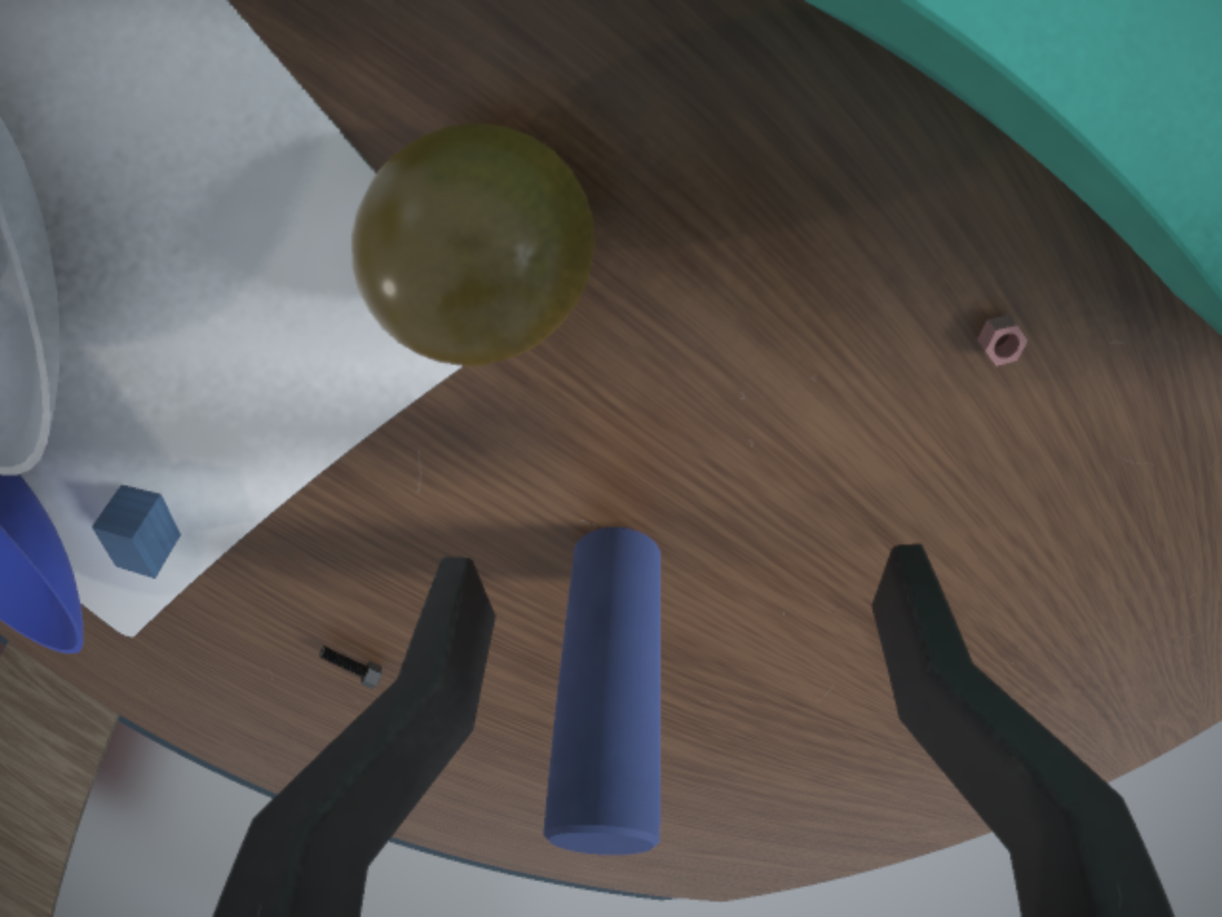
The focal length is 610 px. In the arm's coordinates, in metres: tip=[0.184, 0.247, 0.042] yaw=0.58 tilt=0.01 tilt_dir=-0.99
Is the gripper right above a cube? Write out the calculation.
Cube: at (136, 530)
Spot straight below the gripper: (678, 439)
Offset right in the image ≈ -0.175 m
Offset up in the image ≈ -0.014 m
Image right, in the arm's axes = (cos(yaw), sin(yaw)) = (cos(0.58), sin(0.58)) = (0.836, 0.548)
Image up, in the arm's axes = (-sin(yaw), cos(yaw)) = (-0.548, 0.836)
Move = offset right * image right + offset up * image up = -0.175 * (0.836, 0.548) + (-0.014) * (-0.548, 0.836) = (-0.139, -0.108) m
Target = tip + move = (0.184, 0.247) + (-0.139, -0.108) = (0.045, 0.139) m
Distance to move = sqrt((-0.139)^2 + (-0.108)^2) = 0.176 m
Lined up (within 0.02 m)? 0.176 >= 0.02, so no
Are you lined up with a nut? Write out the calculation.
Nut: at (1005, 348)
Spot straight below the gripper: (678, 439)
Offset right in the image ≈ 0.076 m
Offset up in the image ≈ 0.027 m
Image right, in the arm's axes = (cos(yaw), sin(yaw)) = (cos(0.58), sin(0.58)) = (0.836, 0.548)
Image up, in the arm's axes = (-sin(yaw), cos(yaw)) = (-0.548, 0.836)
Move = offset right * image right + offset up * image up = 0.076 * (0.836, 0.548) + 0.027 * (-0.548, 0.836) = (0.049, 0.064) m
Target = tip + move = (0.184, 0.247) + (0.049, 0.064) = (0.233, 0.311) m
Distance to move = sqrt(0.049^2 + 0.064^2) = 0.081 m
Lined up (within 0.02 m)? 0.081 >= 0.02, so no
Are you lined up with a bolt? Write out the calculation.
Bolt: at (350, 663)
Spot straight below the gripper: (678, 439)
Offset right in the image ≈ -0.134 m
Offset up in the image ≈ -0.106 m
Image right, in the arm's axes = (cos(yaw), sin(yaw)) = (cos(0.58), sin(0.58)) = (0.836, 0.548)
Image up, in the arm's axes = (-sin(yaw), cos(yaw)) = (-0.548, 0.836)
Move = offset right * image right + offset up * image up = -0.134 * (0.836, 0.548) + (-0.106) * (-0.548, 0.836) = (-0.054, -0.162) m
Target = tip + move = (0.184, 0.247) + (-0.054, -0.162) = (0.130, 0.085) m
Distance to move = sqrt((-0.054)^2 + (-0.162)^2) = 0.171 m
Lined up (within 0.02 m)? 0.171 >= 0.02, so no
